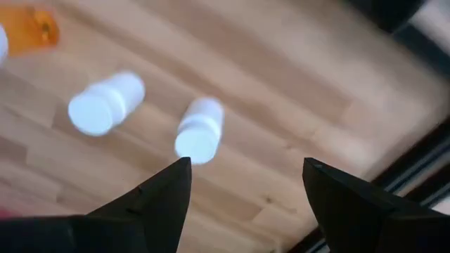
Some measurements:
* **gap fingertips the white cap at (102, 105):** 13 cm.
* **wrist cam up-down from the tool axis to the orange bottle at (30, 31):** 6 cm up.
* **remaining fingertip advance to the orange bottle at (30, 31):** 12 cm.
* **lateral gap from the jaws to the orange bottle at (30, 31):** 18 cm left.
